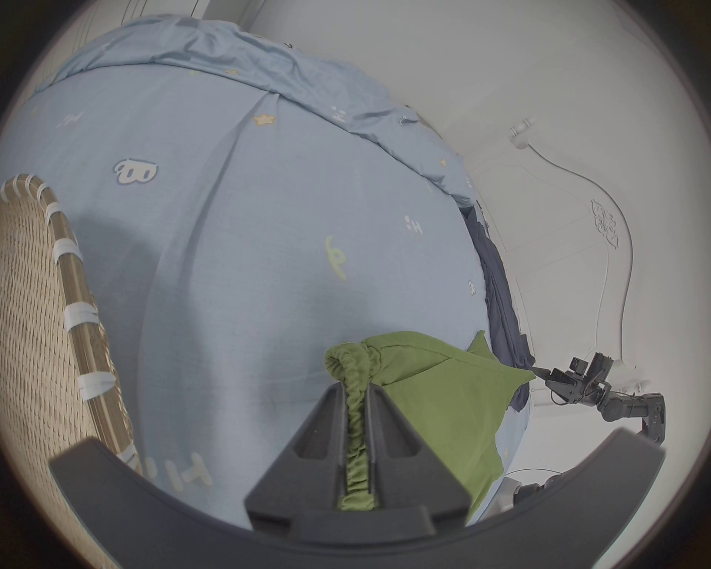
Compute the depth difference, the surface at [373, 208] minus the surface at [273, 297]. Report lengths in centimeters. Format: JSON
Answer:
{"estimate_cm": 12.8}
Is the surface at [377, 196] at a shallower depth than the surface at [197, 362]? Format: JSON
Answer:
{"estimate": false}
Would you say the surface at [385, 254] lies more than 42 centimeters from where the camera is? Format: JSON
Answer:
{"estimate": false}
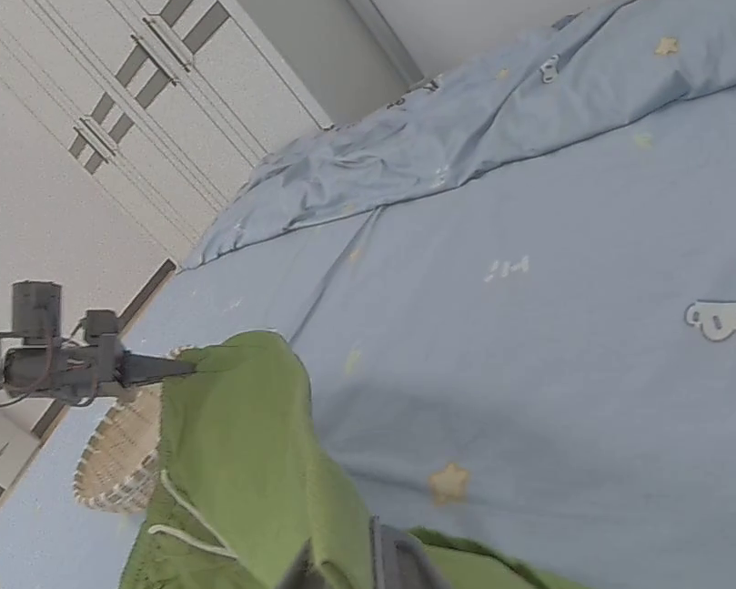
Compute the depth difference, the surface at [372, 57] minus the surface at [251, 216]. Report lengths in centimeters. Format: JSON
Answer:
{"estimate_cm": 50.6}
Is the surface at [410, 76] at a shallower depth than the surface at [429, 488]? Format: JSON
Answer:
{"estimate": false}
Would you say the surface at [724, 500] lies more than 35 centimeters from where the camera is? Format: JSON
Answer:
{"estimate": false}
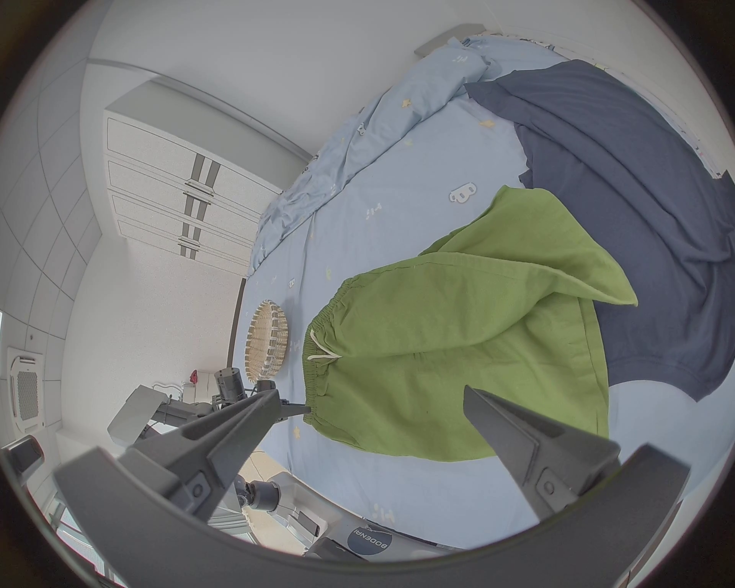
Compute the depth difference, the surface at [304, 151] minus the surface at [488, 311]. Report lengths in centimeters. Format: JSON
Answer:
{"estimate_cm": 121.2}
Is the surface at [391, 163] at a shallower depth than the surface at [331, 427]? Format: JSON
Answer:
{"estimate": false}
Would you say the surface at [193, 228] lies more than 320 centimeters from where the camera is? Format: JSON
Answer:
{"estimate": false}
